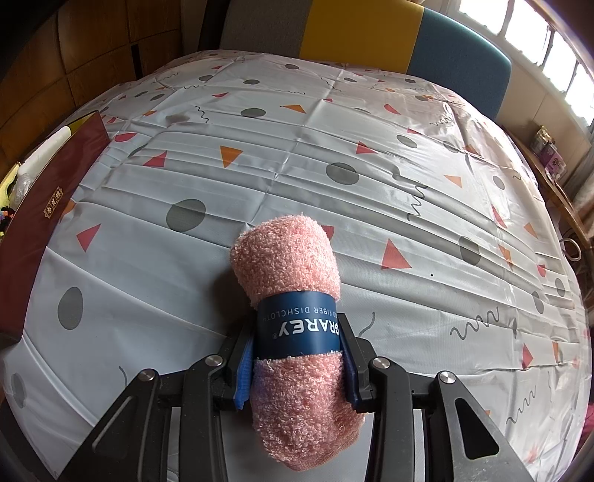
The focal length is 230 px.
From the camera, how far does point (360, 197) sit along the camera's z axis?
0.583 ft

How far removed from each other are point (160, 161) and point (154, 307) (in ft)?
0.471

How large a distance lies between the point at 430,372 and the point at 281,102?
336mm

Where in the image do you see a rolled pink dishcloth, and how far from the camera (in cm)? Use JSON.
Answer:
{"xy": [290, 260], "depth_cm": 10.3}

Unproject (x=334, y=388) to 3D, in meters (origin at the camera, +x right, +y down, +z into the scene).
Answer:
(0.015, 0.050, 0.077)

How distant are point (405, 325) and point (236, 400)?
110 mm

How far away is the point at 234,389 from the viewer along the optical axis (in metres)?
0.067

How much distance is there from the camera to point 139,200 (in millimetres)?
150

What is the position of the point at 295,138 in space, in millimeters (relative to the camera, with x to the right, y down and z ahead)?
(0, -122, 210)

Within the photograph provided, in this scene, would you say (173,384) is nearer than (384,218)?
Yes

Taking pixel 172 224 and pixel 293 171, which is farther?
pixel 293 171

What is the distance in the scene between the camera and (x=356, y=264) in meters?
0.146

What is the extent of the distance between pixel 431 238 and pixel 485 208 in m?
0.132

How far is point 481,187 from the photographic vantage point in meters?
0.224

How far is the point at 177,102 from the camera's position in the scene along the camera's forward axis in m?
0.250

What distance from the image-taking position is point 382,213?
17.1cm

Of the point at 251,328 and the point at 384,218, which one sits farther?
the point at 384,218

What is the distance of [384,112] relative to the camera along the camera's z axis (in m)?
0.294

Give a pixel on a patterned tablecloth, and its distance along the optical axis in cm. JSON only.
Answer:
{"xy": [334, 156], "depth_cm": 20.2}
